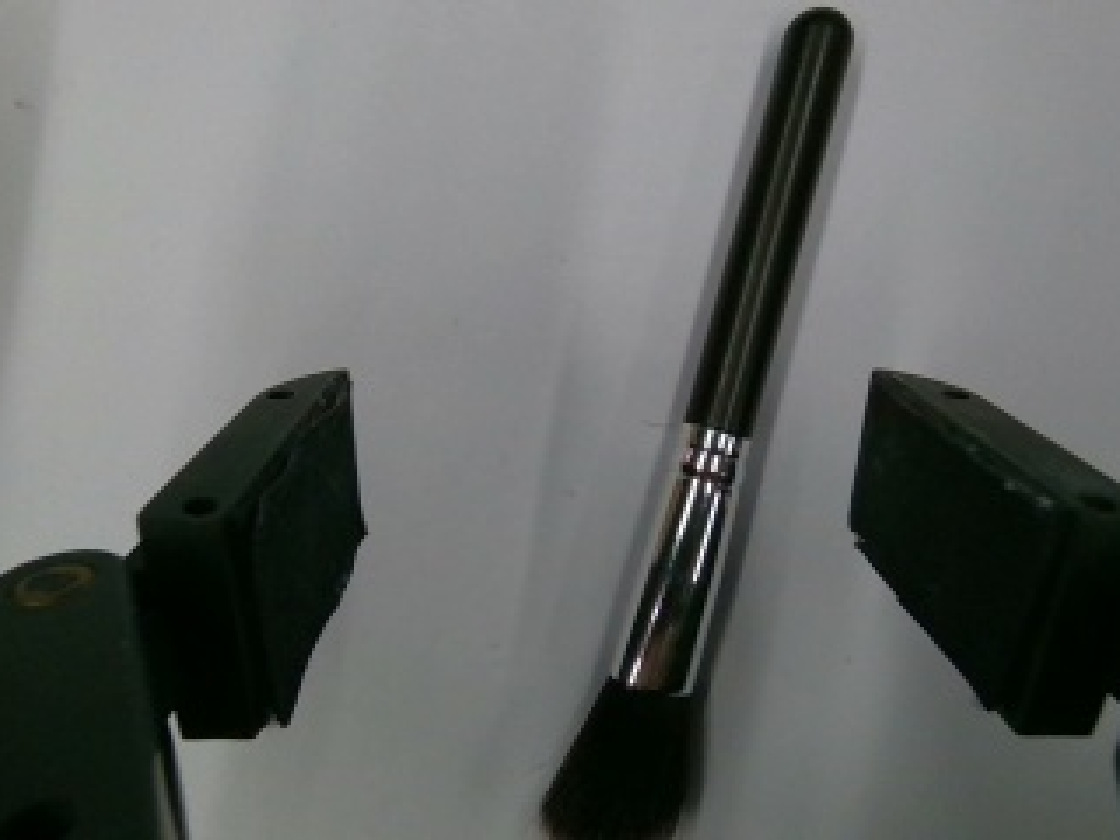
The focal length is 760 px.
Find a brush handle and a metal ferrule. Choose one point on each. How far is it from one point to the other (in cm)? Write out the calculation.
Brush handle: pixel (817, 40), depth: about 12.9 cm
Metal ferrule: pixel (656, 666), depth: about 13.1 cm
Difference in the image plane: about 11.1 cm
Depth difference = 13.1 - 12.9 = 0.2 cm
Straight-line distance = sqrt(difference in the image plane^2 + depth difference^2) = sqrt(11.1^2 + 0.2^2) = 11.1 cm
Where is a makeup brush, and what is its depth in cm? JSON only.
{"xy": [621, 785], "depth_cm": 13.1}
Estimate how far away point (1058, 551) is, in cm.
6.9
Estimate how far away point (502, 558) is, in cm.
14.5
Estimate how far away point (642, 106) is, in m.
0.14
